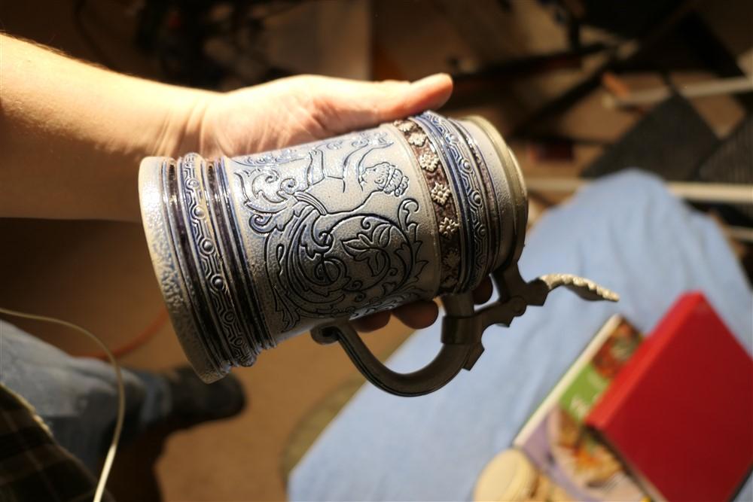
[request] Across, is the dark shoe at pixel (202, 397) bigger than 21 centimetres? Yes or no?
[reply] no
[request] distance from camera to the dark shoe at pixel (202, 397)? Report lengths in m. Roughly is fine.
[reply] 1.00
